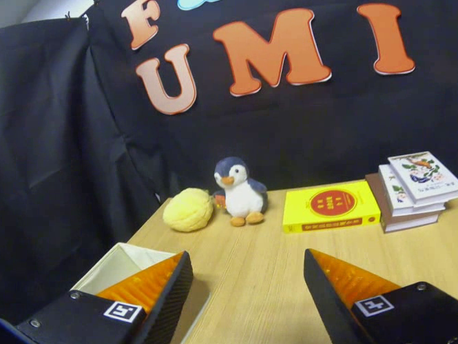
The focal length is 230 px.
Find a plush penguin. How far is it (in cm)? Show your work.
Position in the image: (244, 189)
Edges: (225, 196), (261, 183)
Size in pixels = sqrt((261 - 225)^2 + (196 - 183)^2) = 38 px
Real size ≈ 11.6 cm
Depth = focal length * real size / size in pixels = 230 * 11.6 / 38 = 70.2 cm
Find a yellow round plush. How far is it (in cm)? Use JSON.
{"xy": [189, 208], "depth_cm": 64.6}
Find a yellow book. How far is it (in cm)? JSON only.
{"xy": [338, 205], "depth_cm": 56.4}
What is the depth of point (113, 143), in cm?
101.1
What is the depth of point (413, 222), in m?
0.414
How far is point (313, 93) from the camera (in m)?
0.686
